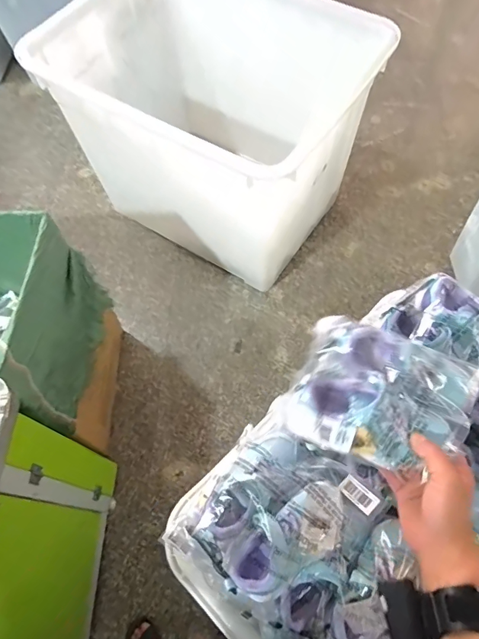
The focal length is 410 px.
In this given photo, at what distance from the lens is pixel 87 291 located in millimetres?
1228

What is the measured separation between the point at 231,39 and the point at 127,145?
0.710m

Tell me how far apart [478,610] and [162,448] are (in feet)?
3.991

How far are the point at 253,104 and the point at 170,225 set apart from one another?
708 mm

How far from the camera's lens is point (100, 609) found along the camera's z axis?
45.18 inches

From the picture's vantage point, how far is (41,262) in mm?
1020

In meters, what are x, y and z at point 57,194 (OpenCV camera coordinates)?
(-0.827, -0.555, 1.990)

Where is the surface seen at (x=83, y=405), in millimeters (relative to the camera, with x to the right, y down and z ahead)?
(-475, 269, 1258)

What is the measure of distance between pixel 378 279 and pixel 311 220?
1.251ft

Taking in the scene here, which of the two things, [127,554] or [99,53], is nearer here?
[127,554]

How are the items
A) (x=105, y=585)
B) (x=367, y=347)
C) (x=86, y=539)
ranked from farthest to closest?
(x=105, y=585), (x=86, y=539), (x=367, y=347)

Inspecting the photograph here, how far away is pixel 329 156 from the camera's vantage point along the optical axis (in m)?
1.409

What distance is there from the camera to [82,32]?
1448 millimetres

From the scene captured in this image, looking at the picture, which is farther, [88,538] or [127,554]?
[127,554]

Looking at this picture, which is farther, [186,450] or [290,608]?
[186,450]

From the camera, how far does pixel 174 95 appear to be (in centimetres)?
203.7

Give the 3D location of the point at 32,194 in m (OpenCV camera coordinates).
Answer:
(-0.961, -0.567, 2.040)

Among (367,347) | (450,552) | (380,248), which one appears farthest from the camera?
(380,248)

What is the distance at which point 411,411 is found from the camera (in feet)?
1.445

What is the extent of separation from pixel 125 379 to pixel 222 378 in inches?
13.95

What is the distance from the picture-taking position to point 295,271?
67.02 inches

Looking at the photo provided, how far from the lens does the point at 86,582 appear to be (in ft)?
3.381

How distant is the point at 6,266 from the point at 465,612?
132.4 cm
